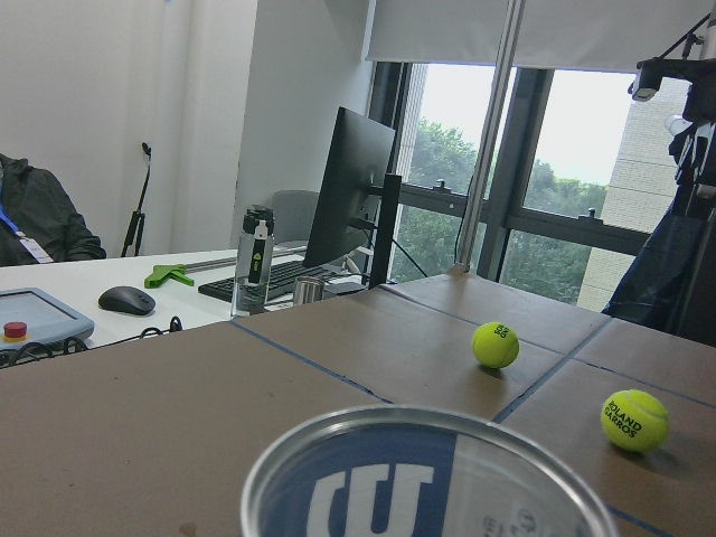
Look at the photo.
larger camera distance the point at (377, 132) or the point at (348, 331)	the point at (377, 132)
larger camera distance the point at (599, 455) or the point at (16, 338)	the point at (16, 338)
larger camera distance the point at (253, 220) or the point at (248, 160)	the point at (248, 160)
the point at (599, 455) distance from the point at (377, 132)	869 mm
sensor-to-point at (649, 378) distance	842 mm
